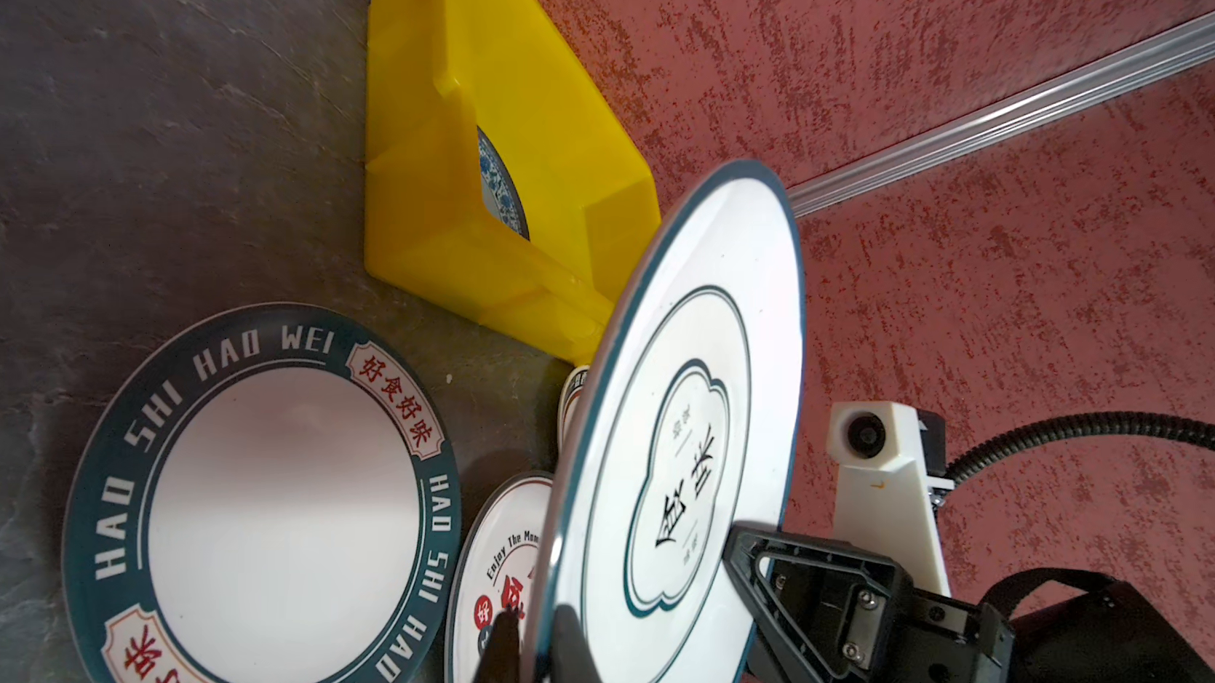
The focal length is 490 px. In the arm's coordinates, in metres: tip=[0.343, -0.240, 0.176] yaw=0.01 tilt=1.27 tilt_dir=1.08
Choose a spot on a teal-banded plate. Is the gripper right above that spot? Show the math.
Teal-banded plate: pixel (261, 516)
Spot straight below the gripper: (158, 644)
Offset right in the image: about 0.026 m
Offset up in the image: about 0.046 m
Image right, in the arm's axes = (cos(yaw), sin(yaw)) = (cos(0.01), sin(0.01)) = (1.000, 0.010)
Image up, in the arm's axes = (-sin(yaw), cos(yaw)) = (-0.010, 1.000)
Move = offset right * image right + offset up * image up = 0.026 * (1.000, 0.010) + 0.046 * (-0.010, 1.000) = (0.026, 0.046) m
Goal = tip + move = (0.343, -0.240) + (0.026, 0.046) = (0.369, -0.194) m
Distance to move = sqrt(0.026^2 + 0.046^2) = 0.053 m
Lined up (within 0.02 m)? 0.053 >= 0.02, so no
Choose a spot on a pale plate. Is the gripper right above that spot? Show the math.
Pale plate: pixel (679, 444)
Spot straight below the gripper: (158, 644)
Offset right in the image: about 0.047 m
Offset up in the image: about 0.047 m
Image right, in the arm's axes = (cos(yaw), sin(yaw)) = (cos(0.01), sin(0.01)) = (1.000, 0.010)
Image up, in the arm's axes = (-sin(yaw), cos(yaw)) = (-0.010, 1.000)
Move = offset right * image right + offset up * image up = 0.047 * (1.000, 0.010) + 0.047 * (-0.010, 1.000) = (0.047, 0.047) m
Goal = tip + move = (0.343, -0.240) + (0.047, 0.047) = (0.390, -0.193) m
Distance to move = sqrt(0.047^2 + 0.047^2) = 0.066 m
Lined up (within 0.02 m)? 0.066 >= 0.02, so no
